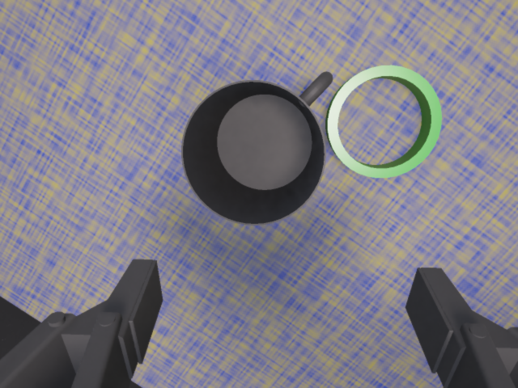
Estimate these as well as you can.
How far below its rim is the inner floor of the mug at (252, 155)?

10cm

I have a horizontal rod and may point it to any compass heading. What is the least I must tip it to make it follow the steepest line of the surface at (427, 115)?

89 degrees

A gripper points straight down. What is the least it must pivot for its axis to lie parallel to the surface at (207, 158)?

2 degrees

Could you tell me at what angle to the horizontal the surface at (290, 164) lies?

0 degrees

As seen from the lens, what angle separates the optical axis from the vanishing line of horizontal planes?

77 degrees

